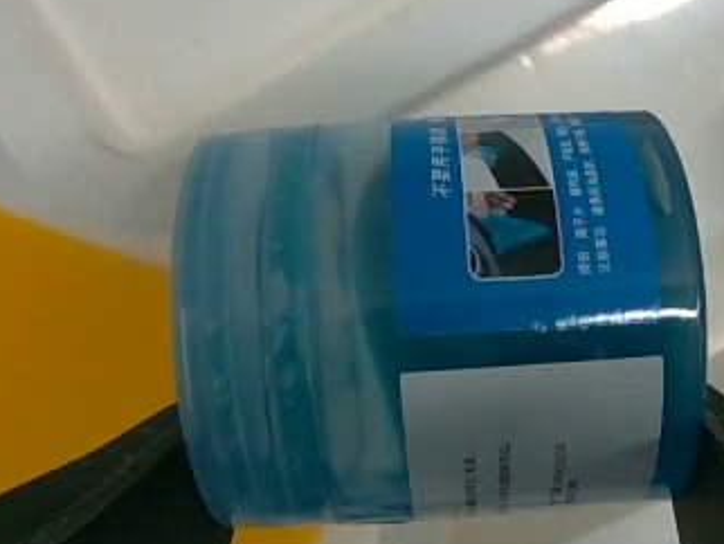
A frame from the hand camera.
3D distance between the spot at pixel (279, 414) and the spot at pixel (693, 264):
5.7 centimetres.
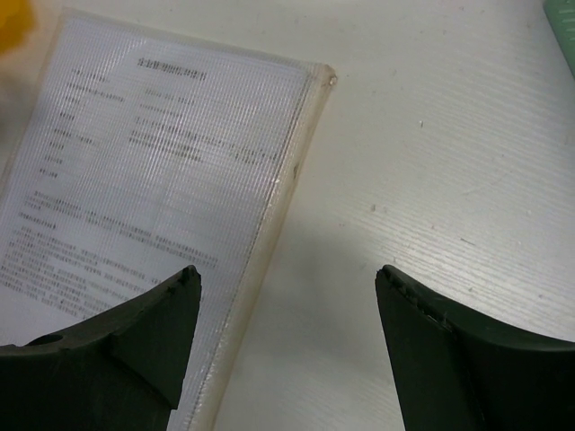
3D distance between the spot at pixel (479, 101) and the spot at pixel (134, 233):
25.5 centimetres.
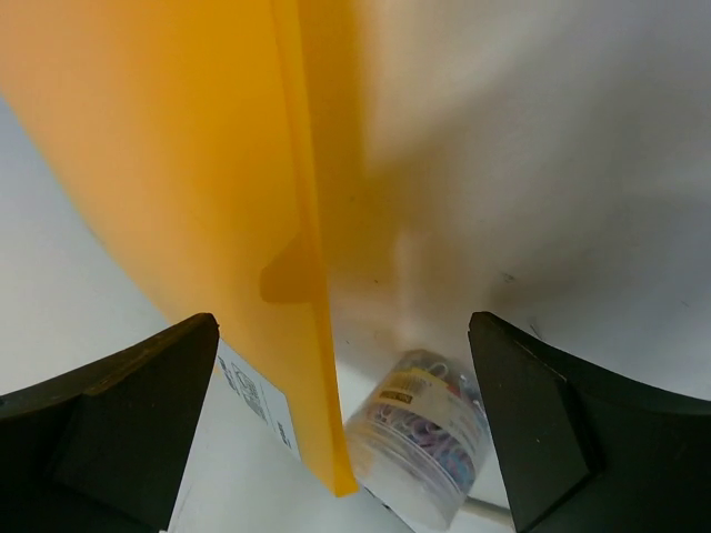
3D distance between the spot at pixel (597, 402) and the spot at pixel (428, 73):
8.1 centimetres.
